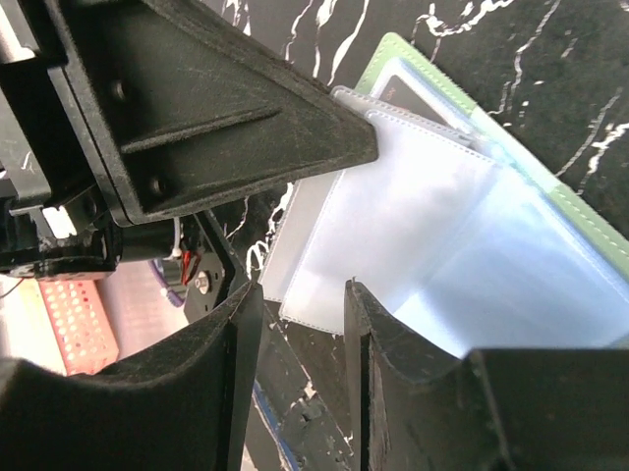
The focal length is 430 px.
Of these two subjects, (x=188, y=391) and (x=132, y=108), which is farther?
(x=132, y=108)

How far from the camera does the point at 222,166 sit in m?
0.141

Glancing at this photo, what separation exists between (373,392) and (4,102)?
11.4 centimetres

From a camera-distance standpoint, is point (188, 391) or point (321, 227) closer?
point (188, 391)

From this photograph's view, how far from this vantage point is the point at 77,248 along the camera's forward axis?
317 millimetres

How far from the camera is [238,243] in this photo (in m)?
0.328

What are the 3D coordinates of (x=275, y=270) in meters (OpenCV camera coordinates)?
(-0.016, 0.014, 0.176)

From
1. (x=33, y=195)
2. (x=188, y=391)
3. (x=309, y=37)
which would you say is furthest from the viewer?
(x=309, y=37)

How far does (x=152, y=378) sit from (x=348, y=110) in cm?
10.2

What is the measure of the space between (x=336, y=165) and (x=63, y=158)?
0.082 m

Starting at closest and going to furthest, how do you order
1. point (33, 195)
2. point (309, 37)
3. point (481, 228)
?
point (33, 195)
point (481, 228)
point (309, 37)

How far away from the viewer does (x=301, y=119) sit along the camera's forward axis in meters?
0.136

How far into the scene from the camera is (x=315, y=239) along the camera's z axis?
0.546 ft

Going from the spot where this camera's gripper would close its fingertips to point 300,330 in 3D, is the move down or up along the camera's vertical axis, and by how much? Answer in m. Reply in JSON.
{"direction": "down", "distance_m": 0.041}

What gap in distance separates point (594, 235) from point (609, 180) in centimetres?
1.8

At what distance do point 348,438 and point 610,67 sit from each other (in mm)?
211

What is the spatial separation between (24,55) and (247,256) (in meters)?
0.220

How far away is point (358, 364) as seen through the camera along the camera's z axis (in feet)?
0.335

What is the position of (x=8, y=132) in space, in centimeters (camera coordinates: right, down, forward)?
(-8.0, -2.7, 11.3)

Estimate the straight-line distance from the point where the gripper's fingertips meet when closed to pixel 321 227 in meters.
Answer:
0.028

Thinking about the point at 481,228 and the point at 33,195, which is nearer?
the point at 33,195

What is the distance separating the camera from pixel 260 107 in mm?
133

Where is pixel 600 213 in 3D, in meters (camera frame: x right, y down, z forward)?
(0.091, -0.007, 0.132)

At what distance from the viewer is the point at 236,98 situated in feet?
0.432

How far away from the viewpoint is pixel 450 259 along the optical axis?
0.169 metres

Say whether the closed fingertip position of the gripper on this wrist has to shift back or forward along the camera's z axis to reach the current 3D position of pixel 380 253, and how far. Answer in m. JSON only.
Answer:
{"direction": "forward", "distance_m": 0.021}

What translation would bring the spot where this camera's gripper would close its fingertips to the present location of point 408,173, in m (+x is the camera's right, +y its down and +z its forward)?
(0.038, -0.041, 0.002)
